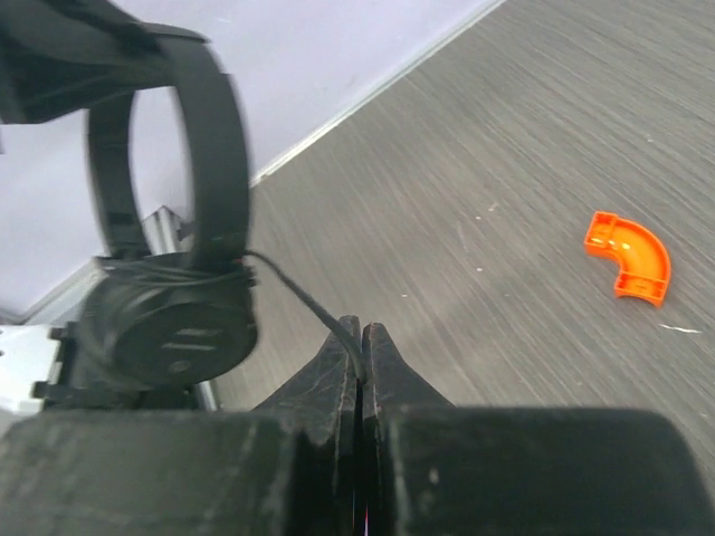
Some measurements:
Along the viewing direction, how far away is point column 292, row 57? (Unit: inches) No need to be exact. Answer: 25 in
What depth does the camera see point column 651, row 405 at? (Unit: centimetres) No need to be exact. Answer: 32 cm
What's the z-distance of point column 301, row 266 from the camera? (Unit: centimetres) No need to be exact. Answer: 53 cm
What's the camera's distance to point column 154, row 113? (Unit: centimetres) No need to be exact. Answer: 60 cm
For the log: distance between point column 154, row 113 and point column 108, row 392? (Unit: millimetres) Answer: 364 mm
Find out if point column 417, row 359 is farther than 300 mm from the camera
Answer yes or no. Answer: yes
